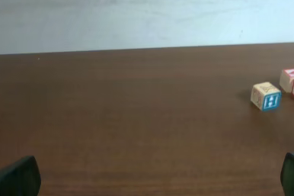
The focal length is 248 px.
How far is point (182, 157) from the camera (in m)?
0.32
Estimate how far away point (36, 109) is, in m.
0.43
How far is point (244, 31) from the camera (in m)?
0.59
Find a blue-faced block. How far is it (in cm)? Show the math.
Location: (267, 98)
Opposite edges: (251, 96), (280, 96)
Apparent size = 280 − 251 = 29 px
True size ≈ 4.3 cm
Distance = focal length × true size ÷ apparent size = 248 × 4.3 ÷ 29 = 36.8 cm
